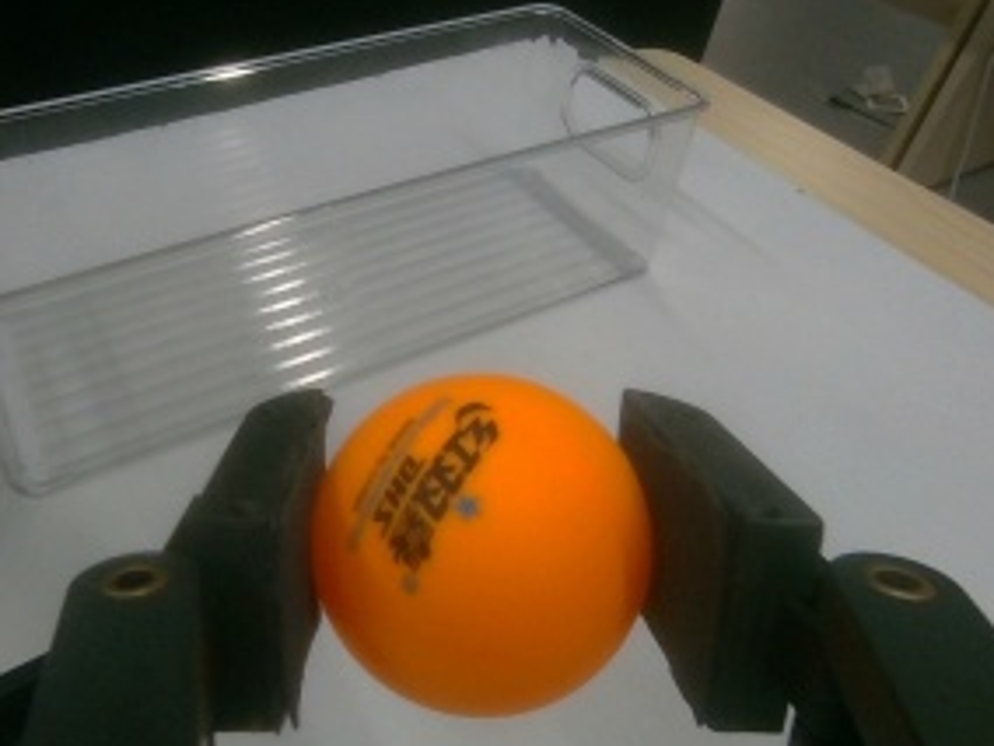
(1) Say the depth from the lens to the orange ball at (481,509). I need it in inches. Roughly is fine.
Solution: 3 inches
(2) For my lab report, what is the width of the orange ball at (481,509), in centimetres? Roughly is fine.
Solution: 4 centimetres
